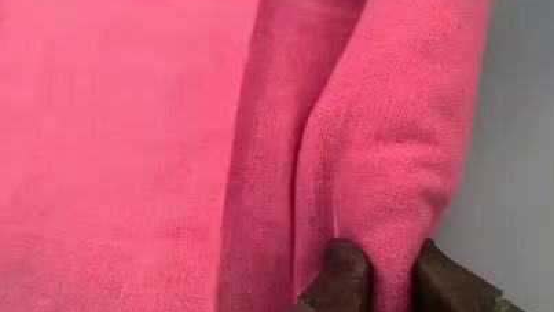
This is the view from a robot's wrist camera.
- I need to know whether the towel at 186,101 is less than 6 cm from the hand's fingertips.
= no
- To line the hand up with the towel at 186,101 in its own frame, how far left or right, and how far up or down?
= 6.0 cm left, 3.5 cm up
